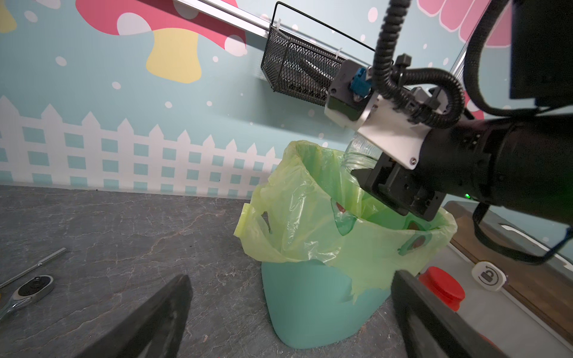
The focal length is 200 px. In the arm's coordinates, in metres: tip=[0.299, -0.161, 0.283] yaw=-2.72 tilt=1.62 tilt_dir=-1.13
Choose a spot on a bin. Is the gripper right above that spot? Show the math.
Bin: pixel (310, 304)
Where the gripper would land: below the image
Gap right in the image ≈ 0.079 m
Gap up in the image ≈ 0.109 m
Image right, in the arm's axes = (cos(yaw), sin(yaw)) = (cos(-2.72), sin(-2.72)) = (-0.912, -0.409)
Image up, in the arm's axes = (-sin(yaw), cos(yaw)) = (0.409, -0.912)
Move = gap right * image right + gap up * image up = 0.079 * (-0.912, -0.409) + 0.109 * (0.409, -0.912) = (-0.027, -0.132) m
Goal = tip + move = (0.299, -0.161) + (-0.027, -0.132) = (0.272, -0.293) m
Distance to move = sqrt((-0.027)^2 + (-0.132)^2) = 0.135 m
Lined up (within 0.02 m)? 0.135 >= 0.02, so no
